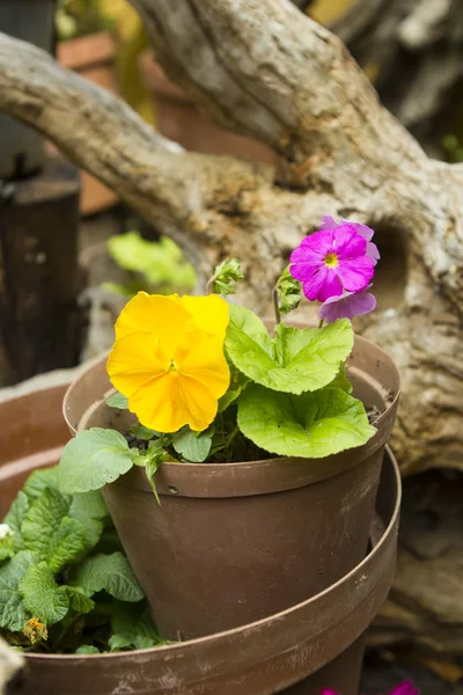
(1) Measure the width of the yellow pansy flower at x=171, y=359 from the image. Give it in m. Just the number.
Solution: 0.063
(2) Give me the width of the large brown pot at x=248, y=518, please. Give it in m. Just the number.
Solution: 0.149
